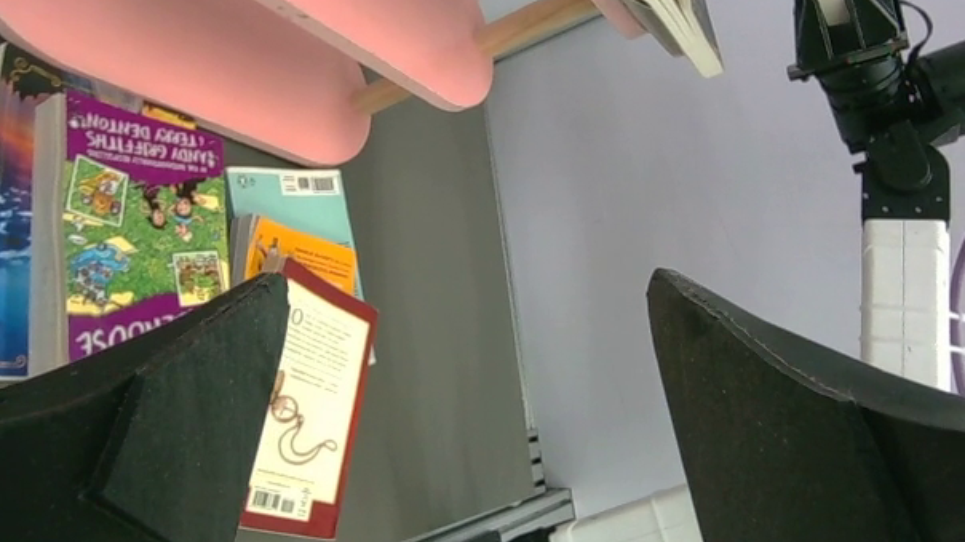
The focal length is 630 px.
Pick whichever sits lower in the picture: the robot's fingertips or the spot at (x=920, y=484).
The spot at (x=920, y=484)

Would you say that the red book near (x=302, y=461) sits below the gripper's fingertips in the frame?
Yes

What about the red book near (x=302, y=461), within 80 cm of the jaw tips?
Yes

